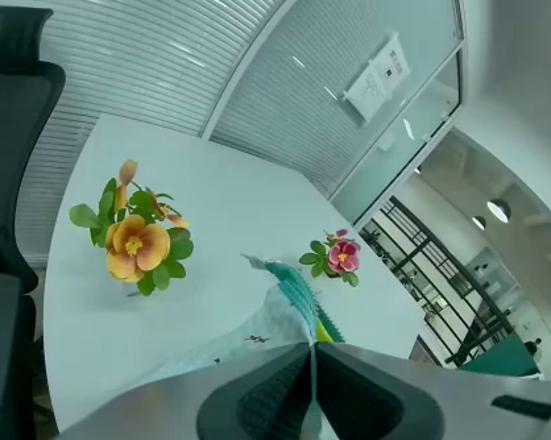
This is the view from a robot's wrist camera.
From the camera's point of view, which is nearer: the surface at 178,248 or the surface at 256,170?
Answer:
surface at 178,248
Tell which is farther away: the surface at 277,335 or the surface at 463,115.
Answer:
surface at 463,115
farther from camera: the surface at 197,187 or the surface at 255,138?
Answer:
surface at 255,138
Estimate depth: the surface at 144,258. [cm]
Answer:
16
